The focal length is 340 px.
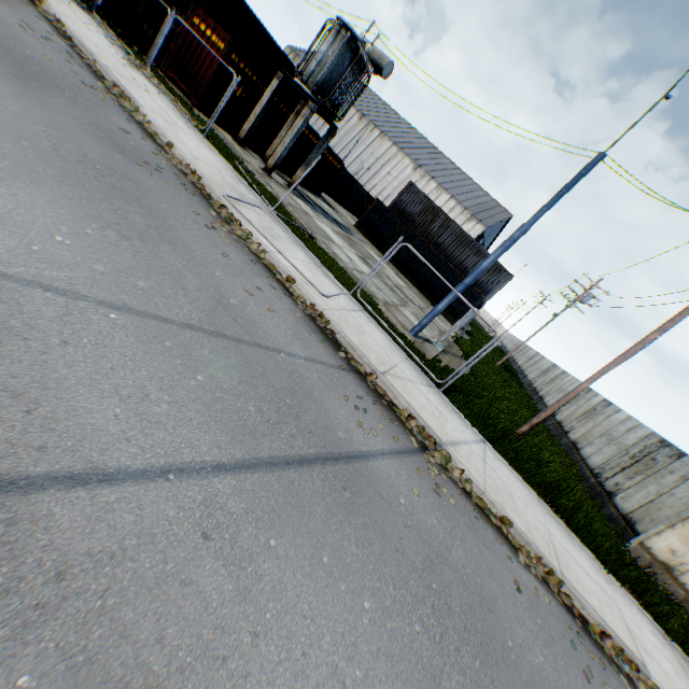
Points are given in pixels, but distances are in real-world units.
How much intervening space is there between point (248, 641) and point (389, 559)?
186 centimetres

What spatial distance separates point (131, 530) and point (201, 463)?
0.75 metres

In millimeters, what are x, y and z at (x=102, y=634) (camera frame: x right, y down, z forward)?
(-1254, 1505, 1787)

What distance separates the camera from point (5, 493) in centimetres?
192

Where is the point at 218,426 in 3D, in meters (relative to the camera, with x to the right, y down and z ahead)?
(-1.22, 0.80, 3.33)

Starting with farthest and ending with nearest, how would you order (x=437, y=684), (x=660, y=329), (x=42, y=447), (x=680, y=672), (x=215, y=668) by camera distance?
(x=660, y=329), (x=680, y=672), (x=437, y=684), (x=42, y=447), (x=215, y=668)

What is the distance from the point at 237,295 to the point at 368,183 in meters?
56.3

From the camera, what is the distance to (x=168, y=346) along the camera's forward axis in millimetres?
3643

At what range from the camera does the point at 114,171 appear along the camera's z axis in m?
5.68

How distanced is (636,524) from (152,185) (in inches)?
637

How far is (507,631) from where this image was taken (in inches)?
166

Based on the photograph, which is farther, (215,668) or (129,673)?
(215,668)

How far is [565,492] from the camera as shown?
10.7 meters

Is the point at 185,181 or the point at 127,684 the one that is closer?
the point at 127,684

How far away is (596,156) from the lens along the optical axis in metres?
10.2

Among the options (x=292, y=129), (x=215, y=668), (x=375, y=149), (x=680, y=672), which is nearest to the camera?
(x=215, y=668)

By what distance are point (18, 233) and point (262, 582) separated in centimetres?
388

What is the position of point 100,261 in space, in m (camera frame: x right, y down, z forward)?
(-2.73, -0.93, 3.86)

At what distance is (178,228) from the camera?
5812 millimetres

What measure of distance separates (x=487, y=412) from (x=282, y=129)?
54.3 feet

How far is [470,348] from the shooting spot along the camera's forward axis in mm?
23625

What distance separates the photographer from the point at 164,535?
232cm

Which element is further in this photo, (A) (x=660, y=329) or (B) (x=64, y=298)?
(A) (x=660, y=329)
